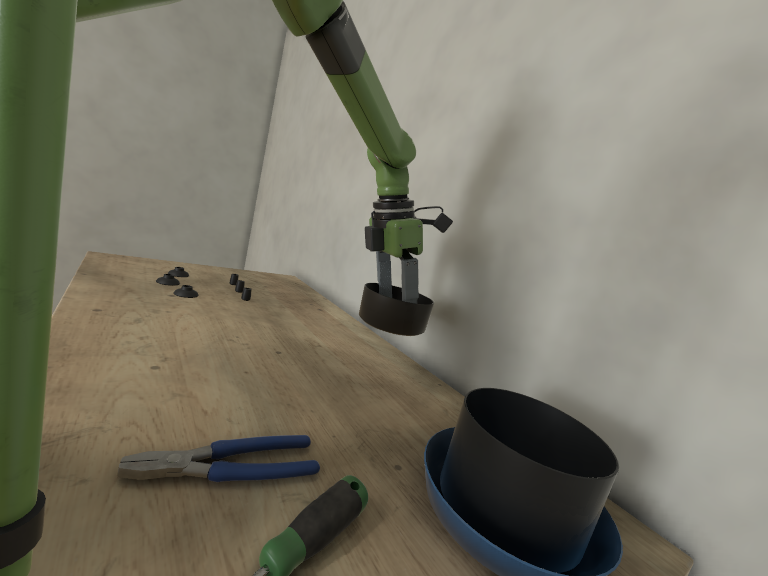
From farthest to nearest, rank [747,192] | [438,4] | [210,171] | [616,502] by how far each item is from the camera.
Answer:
[210,171] > [438,4] > [616,502] > [747,192]

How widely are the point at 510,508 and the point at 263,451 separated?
0.814 ft

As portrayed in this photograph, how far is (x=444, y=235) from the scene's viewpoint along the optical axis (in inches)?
28.01

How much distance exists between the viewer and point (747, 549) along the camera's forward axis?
0.34m

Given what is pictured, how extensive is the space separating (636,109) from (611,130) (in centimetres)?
3.4

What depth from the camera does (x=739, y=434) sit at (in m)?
0.35

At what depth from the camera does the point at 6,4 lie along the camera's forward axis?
0.09 meters

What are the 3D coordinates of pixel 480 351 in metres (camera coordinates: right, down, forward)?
(0.173, 0.114, 0.615)

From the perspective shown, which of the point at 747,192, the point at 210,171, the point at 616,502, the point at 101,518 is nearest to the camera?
the point at 101,518

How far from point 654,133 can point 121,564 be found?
67.9 cm

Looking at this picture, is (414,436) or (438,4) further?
(438,4)

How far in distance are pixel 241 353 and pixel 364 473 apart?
0.31 m

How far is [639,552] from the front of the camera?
35.9 centimetres

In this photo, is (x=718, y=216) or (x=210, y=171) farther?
(x=210, y=171)

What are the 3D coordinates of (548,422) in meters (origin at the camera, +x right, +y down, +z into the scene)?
(0.196, 0.160, 0.410)

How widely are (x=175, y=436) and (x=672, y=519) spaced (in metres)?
0.56

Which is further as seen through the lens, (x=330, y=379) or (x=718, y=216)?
(x=330, y=379)

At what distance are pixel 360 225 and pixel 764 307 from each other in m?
0.80

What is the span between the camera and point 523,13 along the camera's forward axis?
609mm

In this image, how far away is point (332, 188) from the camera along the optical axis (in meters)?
1.13

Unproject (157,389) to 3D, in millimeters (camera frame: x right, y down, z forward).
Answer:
(-280, 126, 425)

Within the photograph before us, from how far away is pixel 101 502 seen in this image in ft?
0.89

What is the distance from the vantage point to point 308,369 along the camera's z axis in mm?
578
